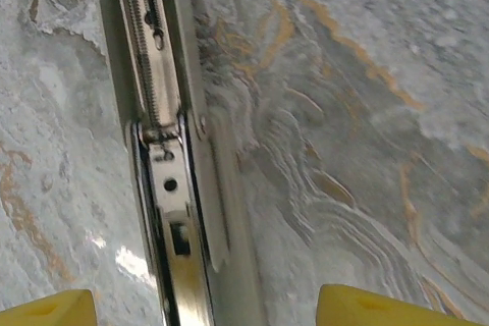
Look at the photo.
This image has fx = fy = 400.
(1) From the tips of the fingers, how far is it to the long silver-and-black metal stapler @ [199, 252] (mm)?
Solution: 30 millimetres in a straight line.
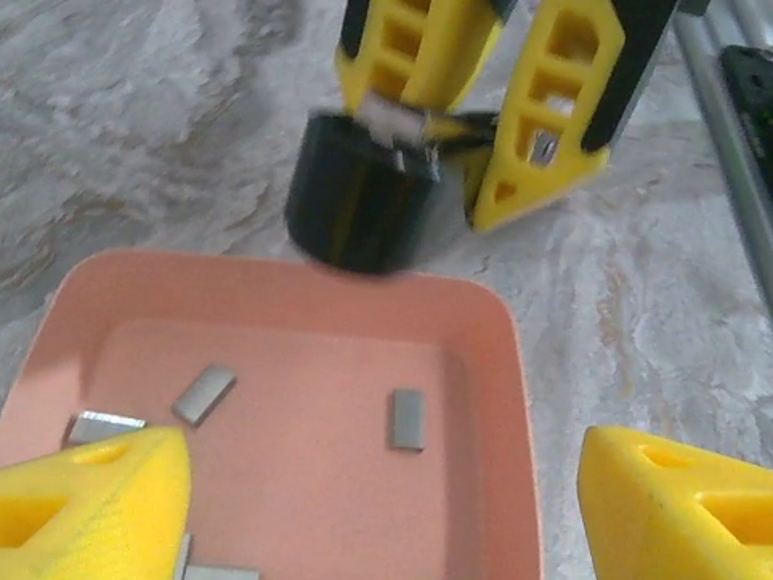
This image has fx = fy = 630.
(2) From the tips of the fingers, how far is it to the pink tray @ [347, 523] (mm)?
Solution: 165 millimetres in a straight line.
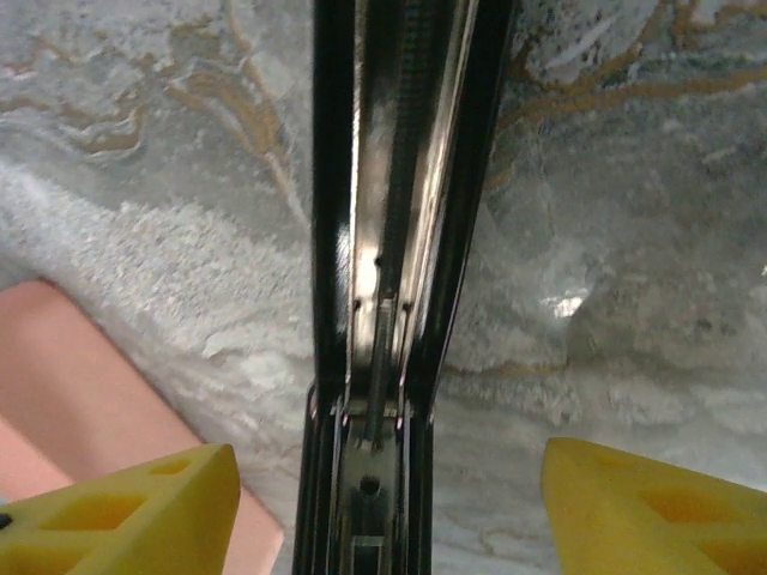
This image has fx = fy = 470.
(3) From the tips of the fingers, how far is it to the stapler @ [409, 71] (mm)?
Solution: 72 millimetres in a straight line.
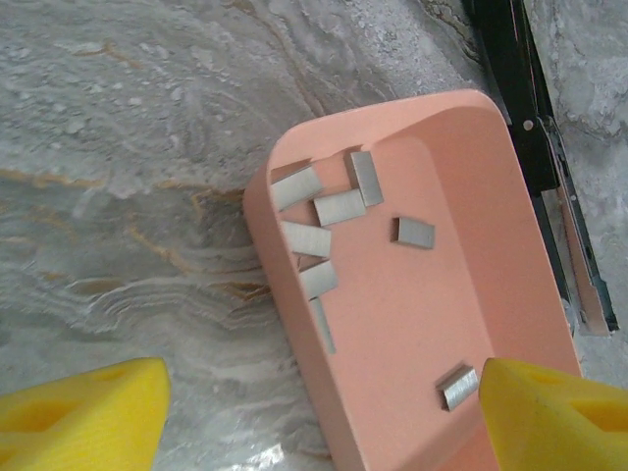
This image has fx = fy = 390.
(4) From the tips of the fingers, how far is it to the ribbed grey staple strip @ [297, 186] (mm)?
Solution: 96 millimetres in a straight line.
